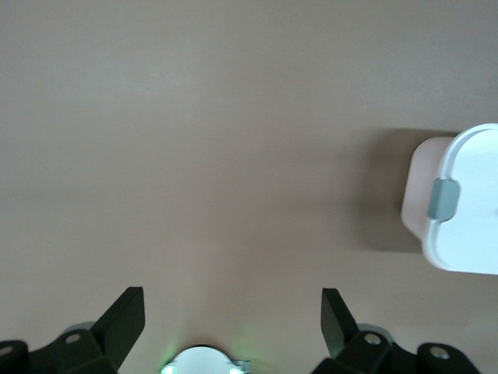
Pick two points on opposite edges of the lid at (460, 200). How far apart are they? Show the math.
Real size ≈ 22.4 cm
Edges: (460, 133), (460, 270)
Size in the image = 270 - 133 = 137 px
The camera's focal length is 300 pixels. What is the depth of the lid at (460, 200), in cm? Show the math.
Distance = focal length * real size / size in the image = 300 * 22.4 / 137 = 49.1 cm
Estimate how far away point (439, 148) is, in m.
0.51
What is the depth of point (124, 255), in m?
0.64
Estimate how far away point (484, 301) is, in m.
0.68
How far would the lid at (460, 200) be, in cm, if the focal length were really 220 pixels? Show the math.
Distance = focal length * real size / size in the image = 220 * 22.4 / 137 = 36.0 cm
